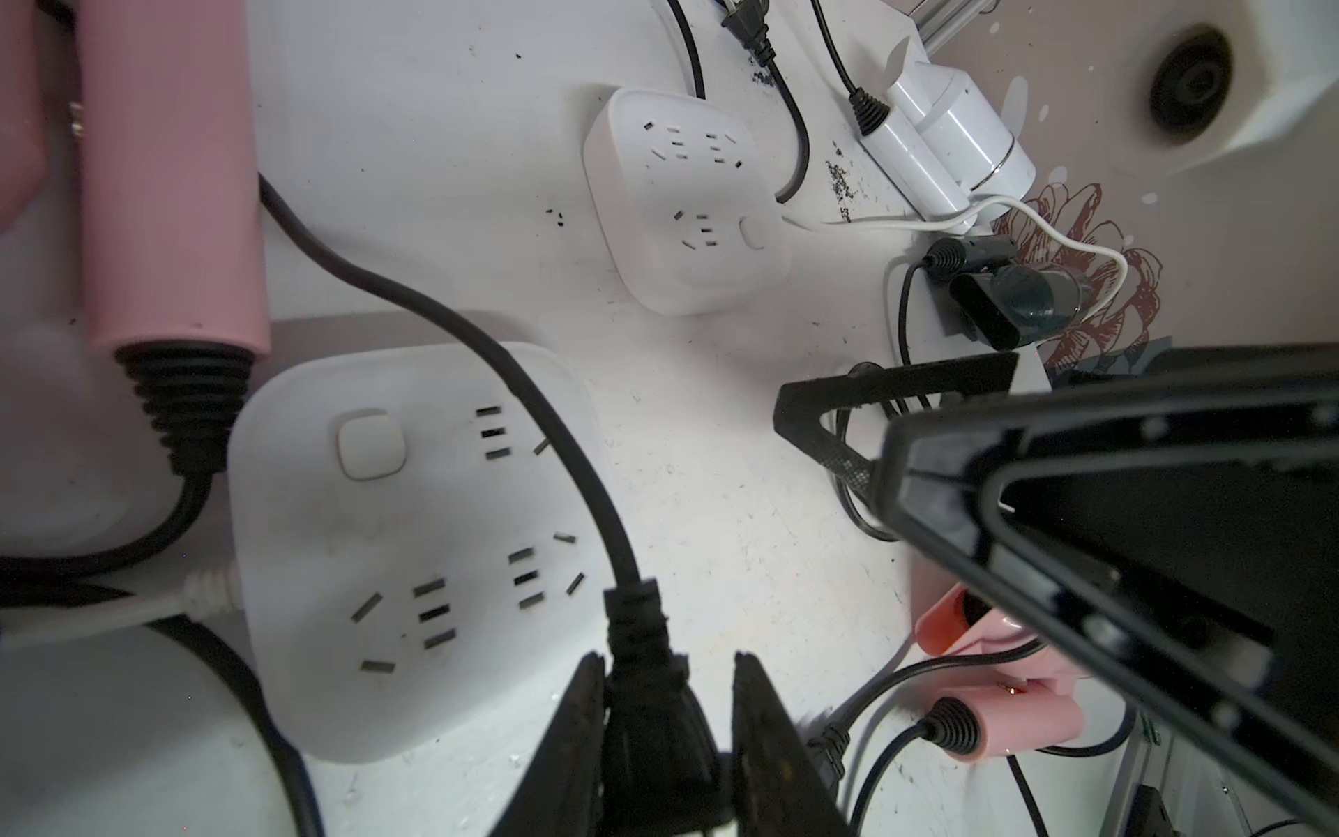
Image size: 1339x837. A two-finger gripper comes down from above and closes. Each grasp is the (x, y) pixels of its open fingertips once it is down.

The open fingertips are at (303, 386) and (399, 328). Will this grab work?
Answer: No

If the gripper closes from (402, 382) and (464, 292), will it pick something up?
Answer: Yes

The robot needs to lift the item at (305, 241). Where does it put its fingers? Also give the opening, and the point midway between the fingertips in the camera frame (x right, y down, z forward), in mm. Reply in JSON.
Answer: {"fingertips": [[353, 324], [433, 278]], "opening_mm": 28, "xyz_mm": [-85, -32, 147]}

